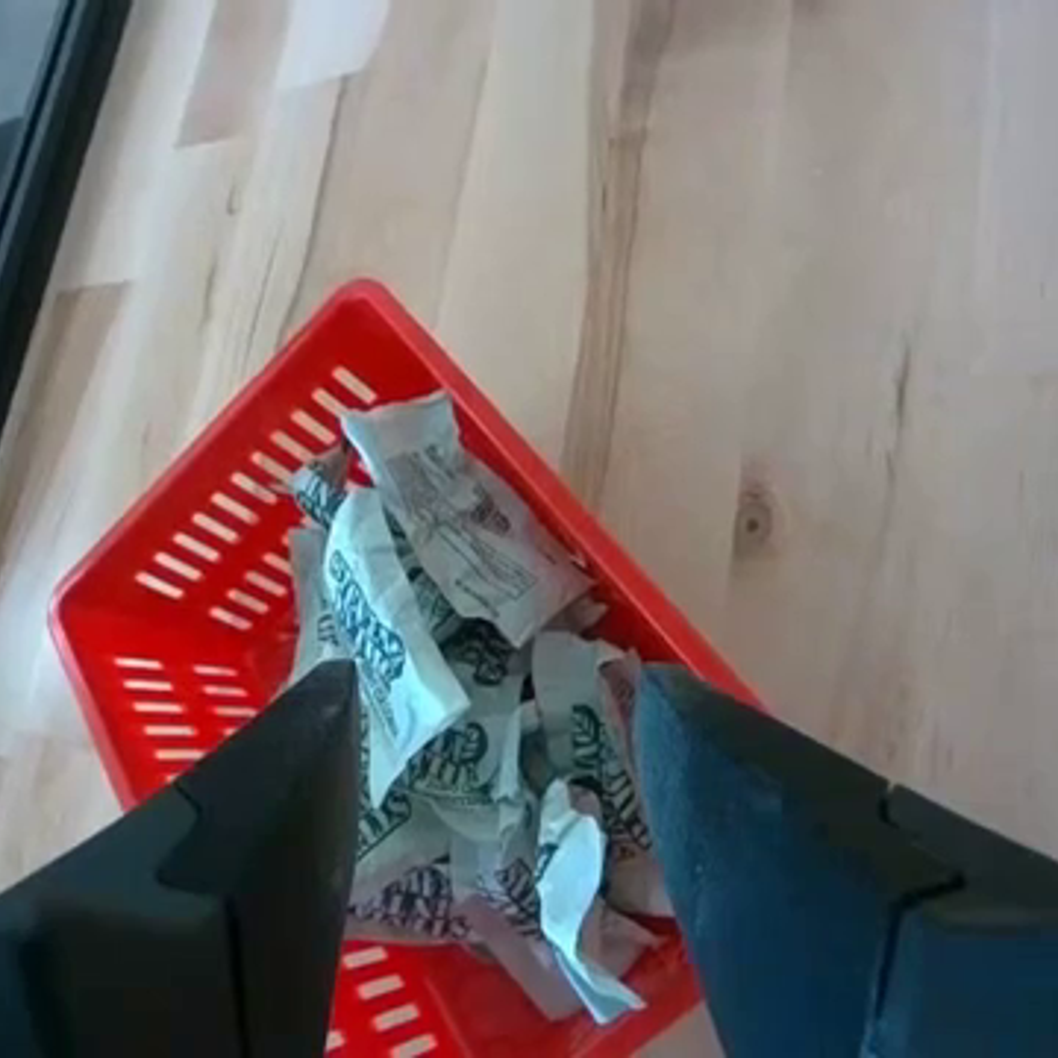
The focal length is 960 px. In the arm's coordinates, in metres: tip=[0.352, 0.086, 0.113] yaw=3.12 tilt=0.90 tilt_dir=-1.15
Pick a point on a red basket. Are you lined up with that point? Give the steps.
Red basket: pixel (174, 606)
Where the gripper would land, going straight down: (715, 825)
Error right in the image ≈ -0.120 m
Error up in the image ≈ 0.059 m
Image right, in the arm's axes = (cos(yaw), sin(yaw)) = (cos(3.12), sin(3.12)) = (-1.000, 0.022)
Image up, in the arm's axes = (-sin(yaw), cos(yaw)) = (-0.022, -1.000)
Move = error right × image right + error up × image up = -0.120 × (-1.000, 0.022) + 0.059 × (-0.022, -1.000) = (0.119, -0.062) m
Goal = tip + move = (0.352, 0.086) + (0.119, -0.062) = (0.471, 0.024) m
Distance to move = √(0.119² + (-0.062)²) = 0.134 m
Lined up (within 0.02 m)? 0.134 ≥ 0.02, so no
